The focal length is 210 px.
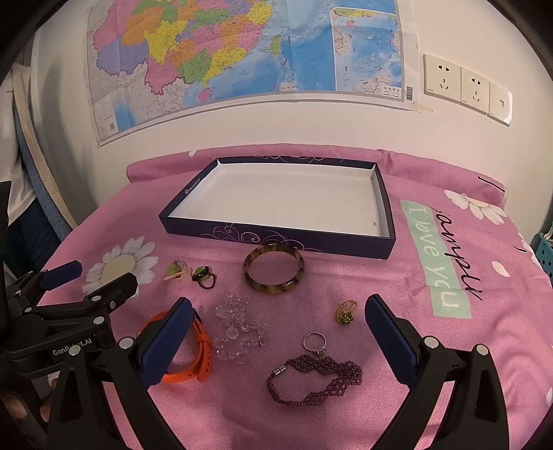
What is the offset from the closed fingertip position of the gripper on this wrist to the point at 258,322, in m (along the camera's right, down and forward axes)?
(-0.017, 0.034, 0.042)

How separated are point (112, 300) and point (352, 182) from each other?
13.69 inches

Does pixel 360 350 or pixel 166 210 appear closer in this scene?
pixel 360 350

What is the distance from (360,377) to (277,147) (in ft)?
1.34

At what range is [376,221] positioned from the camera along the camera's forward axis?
25.6 centimetres

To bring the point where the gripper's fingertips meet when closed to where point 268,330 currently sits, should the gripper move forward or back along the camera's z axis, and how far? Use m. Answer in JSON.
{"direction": "forward", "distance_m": 0.036}

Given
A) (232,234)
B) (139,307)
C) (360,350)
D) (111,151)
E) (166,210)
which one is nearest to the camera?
(360,350)

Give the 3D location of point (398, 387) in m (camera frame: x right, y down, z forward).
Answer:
(0.089, 0.108, 0.109)

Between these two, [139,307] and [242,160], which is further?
[242,160]

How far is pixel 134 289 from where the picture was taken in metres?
0.14

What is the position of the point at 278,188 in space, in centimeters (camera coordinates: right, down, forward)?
(0.1, -8.0, 32.8)

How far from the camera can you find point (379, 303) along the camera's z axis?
93 millimetres

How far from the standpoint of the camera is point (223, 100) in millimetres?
375

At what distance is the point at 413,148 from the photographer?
33.9cm

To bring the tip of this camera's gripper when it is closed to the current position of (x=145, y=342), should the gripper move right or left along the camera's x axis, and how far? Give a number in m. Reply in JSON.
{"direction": "left", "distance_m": 0.053}

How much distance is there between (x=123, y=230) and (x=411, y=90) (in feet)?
1.94

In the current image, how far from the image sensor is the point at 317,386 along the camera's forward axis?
124 mm

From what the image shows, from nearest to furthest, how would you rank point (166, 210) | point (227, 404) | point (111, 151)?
point (227, 404) → point (166, 210) → point (111, 151)

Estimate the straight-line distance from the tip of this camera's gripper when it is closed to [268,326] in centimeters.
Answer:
5.3

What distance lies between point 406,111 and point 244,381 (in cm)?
47.5

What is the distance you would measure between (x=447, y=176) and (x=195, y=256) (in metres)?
0.48

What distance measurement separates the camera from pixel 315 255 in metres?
0.23

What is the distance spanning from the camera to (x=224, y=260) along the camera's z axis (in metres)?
0.23

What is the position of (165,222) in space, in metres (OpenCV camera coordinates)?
(-0.156, -0.024, 0.265)

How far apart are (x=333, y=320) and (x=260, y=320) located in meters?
0.06

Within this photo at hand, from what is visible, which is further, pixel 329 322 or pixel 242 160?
pixel 242 160

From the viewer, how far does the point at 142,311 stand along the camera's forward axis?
0.595 feet
